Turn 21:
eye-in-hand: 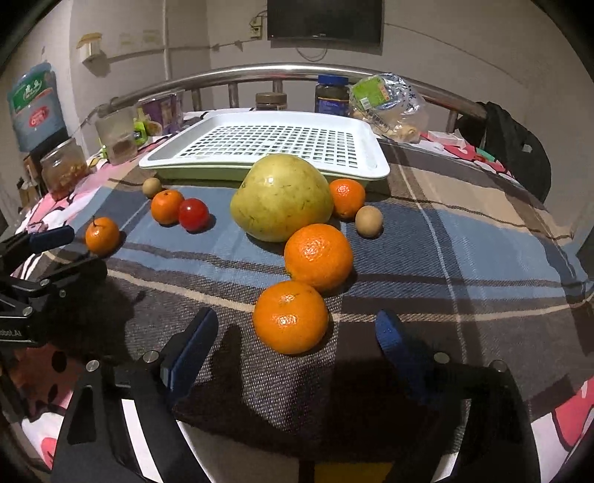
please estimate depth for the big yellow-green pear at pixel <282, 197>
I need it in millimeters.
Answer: approximately 138 mm
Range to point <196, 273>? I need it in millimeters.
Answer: approximately 162 mm
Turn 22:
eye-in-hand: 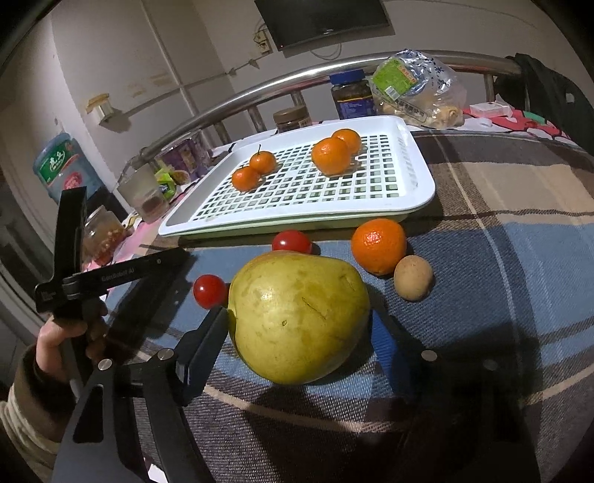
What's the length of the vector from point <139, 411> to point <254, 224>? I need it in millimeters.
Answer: approximately 199 mm
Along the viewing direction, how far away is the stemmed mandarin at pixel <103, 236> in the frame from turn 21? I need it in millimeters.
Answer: approximately 158 mm
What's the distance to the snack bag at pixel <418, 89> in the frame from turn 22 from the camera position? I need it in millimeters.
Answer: approximately 273 mm
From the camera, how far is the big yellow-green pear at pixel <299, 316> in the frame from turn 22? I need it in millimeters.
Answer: approximately 86 mm
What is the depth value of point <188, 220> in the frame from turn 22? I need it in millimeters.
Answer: approximately 304 mm
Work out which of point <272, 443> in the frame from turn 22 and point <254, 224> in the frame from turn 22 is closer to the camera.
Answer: point <272, 443> in the frame from turn 22
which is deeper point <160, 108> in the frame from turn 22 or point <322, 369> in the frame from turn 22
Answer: point <160, 108> in the frame from turn 22
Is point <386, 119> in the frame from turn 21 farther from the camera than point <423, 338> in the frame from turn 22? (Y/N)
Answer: Y
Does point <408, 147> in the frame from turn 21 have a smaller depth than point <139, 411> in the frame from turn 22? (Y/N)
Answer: N
